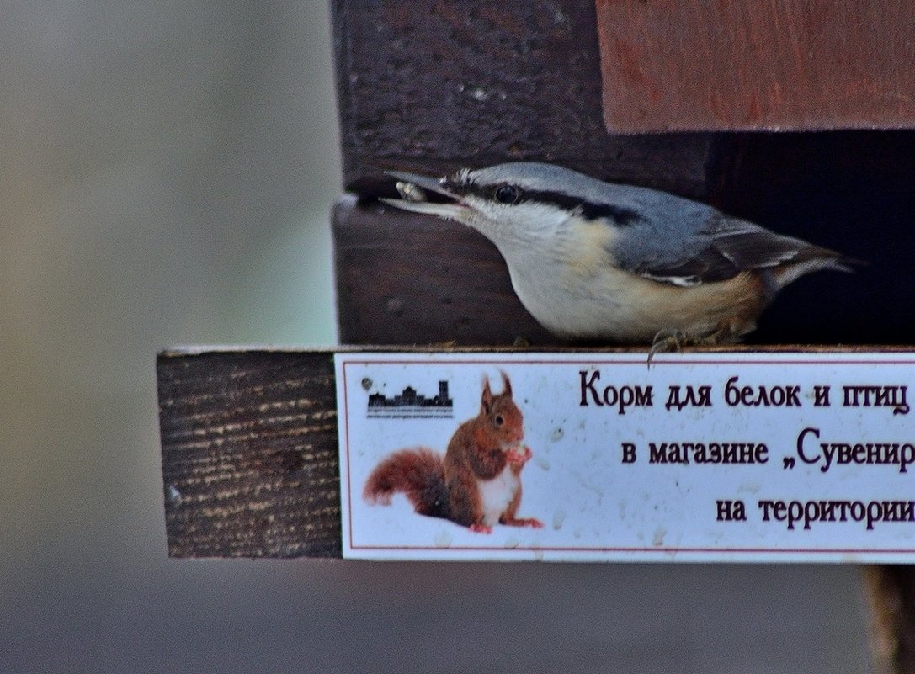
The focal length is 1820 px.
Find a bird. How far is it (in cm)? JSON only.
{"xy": [619, 253], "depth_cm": 52.4}
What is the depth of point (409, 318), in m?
0.550
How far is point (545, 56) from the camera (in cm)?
52.5
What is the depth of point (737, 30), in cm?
49.8
